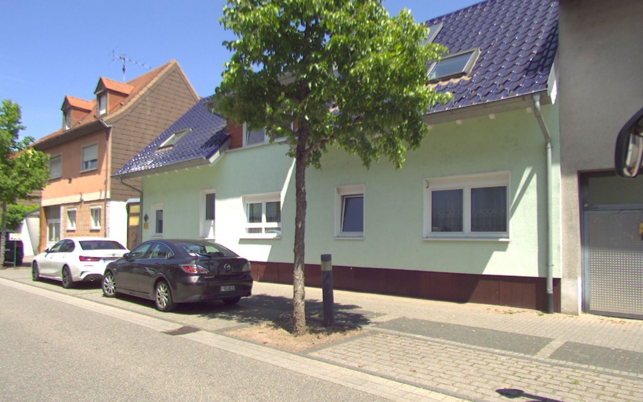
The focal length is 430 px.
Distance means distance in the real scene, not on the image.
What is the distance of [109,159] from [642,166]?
2146 cm

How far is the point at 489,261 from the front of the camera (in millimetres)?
9201

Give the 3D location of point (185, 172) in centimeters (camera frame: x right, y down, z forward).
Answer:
(-536, -108, 1708)

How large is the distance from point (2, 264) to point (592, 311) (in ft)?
73.0

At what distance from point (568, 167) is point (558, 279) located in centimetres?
213

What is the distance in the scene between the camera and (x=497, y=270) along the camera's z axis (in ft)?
29.8

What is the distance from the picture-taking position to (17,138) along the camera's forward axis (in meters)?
20.3

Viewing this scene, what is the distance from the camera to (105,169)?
71.1 feet

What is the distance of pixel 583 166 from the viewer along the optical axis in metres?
8.28

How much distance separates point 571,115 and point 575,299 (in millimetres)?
3453

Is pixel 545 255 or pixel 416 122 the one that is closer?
pixel 416 122

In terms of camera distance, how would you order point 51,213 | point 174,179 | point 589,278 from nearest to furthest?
1. point 589,278
2. point 174,179
3. point 51,213

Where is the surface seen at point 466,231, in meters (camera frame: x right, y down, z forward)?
(3.28, 0.68, 9.71)

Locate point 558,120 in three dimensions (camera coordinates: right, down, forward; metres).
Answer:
(4.67, -1.53, 8.56)

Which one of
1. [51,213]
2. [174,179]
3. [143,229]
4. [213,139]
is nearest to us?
[213,139]

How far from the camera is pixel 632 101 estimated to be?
311 inches

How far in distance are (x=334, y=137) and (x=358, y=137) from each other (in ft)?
2.32

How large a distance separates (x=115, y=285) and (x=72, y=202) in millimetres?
16513

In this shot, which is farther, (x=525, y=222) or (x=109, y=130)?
(x=109, y=130)

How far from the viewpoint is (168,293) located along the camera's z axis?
8.32 meters

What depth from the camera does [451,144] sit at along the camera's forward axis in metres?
9.96

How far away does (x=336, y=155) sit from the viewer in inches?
470

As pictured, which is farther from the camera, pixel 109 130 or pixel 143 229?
pixel 109 130
